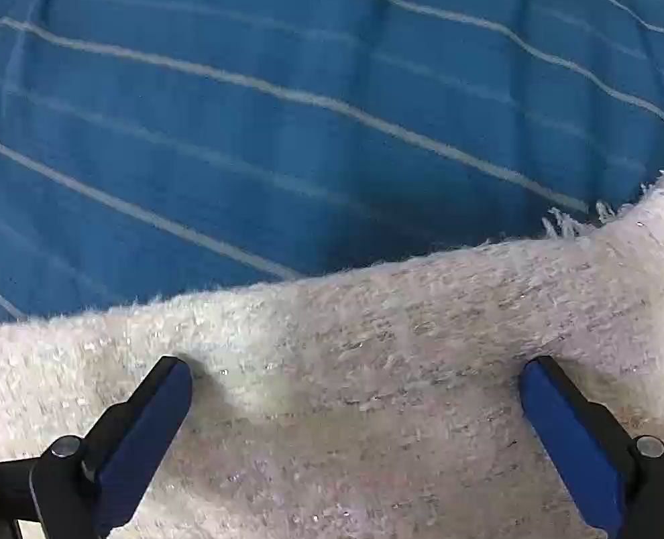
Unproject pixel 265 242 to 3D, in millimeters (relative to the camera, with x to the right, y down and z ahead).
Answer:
(-17, -7, 102)

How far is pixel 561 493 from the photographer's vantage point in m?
0.094

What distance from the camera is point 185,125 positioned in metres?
0.104

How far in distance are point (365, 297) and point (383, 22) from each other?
0.267 ft

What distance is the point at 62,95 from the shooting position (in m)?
0.106

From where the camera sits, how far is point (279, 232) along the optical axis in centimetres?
10.2

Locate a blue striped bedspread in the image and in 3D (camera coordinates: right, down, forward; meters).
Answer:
(215, 86), at (-0.034, -0.052, 0.105)

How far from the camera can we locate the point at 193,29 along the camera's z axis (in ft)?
0.347

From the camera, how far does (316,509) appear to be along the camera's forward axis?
0.098 m

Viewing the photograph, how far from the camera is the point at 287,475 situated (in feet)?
0.324

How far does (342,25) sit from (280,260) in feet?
0.234

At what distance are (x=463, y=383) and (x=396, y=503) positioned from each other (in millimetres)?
38

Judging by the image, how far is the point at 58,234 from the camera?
10.3cm

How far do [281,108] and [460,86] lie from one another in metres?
0.051

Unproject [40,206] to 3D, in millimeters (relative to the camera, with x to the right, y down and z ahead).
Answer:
(-92, -18, 104)

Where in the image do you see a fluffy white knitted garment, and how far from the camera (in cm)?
(415,387), 10.0 cm
